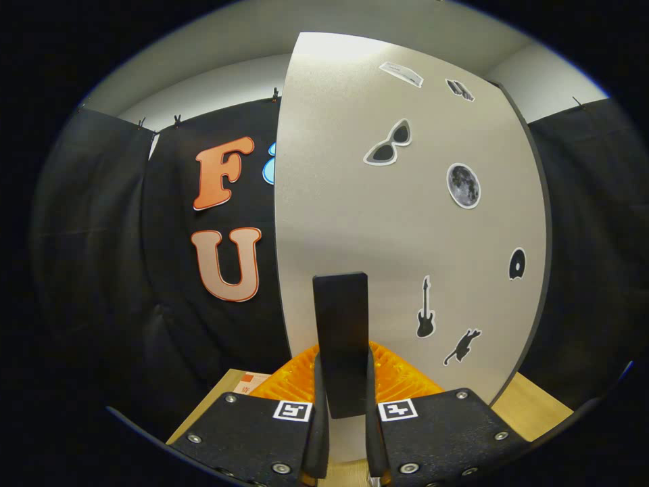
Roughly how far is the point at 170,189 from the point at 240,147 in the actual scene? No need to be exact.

390 mm

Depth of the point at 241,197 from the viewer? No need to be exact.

783 mm

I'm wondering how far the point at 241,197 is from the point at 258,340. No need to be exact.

637 mm

